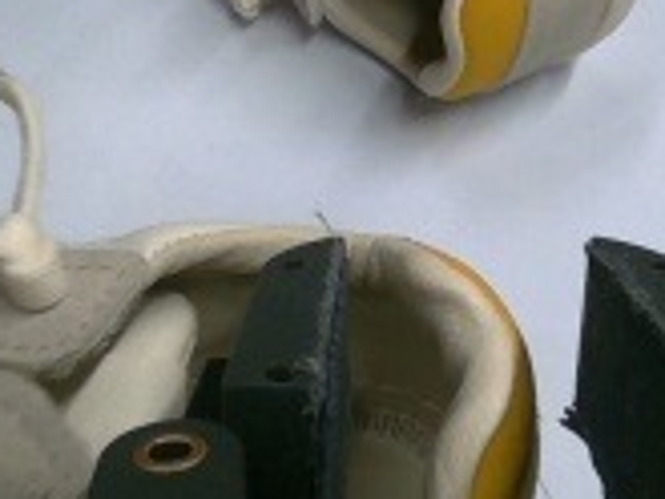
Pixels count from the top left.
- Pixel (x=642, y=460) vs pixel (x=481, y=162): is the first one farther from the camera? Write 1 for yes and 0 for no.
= 0
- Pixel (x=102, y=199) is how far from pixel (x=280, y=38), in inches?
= 2.8
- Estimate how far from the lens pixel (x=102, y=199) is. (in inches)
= 7.9
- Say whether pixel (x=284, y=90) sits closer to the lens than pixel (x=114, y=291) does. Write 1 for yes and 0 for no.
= 0
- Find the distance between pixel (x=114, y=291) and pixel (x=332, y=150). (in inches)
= 4.5
